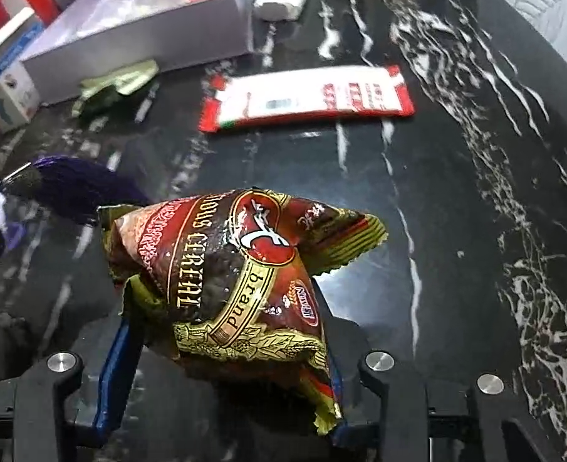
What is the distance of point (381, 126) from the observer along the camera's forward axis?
0.228m

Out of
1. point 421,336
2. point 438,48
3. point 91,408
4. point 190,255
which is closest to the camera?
point 91,408

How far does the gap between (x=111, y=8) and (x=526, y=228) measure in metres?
0.430

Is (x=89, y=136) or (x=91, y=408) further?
(x=89, y=136)

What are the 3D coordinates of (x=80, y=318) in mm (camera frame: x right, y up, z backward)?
(-104, -49, -179)

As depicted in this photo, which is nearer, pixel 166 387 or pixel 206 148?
pixel 166 387

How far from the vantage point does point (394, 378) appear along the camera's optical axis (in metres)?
0.075

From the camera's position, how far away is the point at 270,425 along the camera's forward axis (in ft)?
0.457

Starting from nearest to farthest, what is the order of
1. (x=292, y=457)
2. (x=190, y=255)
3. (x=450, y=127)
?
(x=190, y=255), (x=292, y=457), (x=450, y=127)

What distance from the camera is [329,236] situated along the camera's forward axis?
0.378 feet

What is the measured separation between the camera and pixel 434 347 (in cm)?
14.7

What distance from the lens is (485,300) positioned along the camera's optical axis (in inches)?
6.04

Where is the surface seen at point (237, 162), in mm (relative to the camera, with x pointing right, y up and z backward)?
(-27, 41, -229)

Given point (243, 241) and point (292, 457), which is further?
point (292, 457)

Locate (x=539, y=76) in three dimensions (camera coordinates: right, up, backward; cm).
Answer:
(20.4, 10.7, -23.3)

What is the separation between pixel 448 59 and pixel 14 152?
1.263ft

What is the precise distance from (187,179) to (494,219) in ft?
0.577

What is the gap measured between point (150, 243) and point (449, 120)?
20.2 centimetres

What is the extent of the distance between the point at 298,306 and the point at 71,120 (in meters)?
0.312

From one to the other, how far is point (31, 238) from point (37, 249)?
14 millimetres

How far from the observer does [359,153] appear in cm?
21.7

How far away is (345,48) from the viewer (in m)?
0.289

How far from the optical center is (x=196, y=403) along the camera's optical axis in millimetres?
148
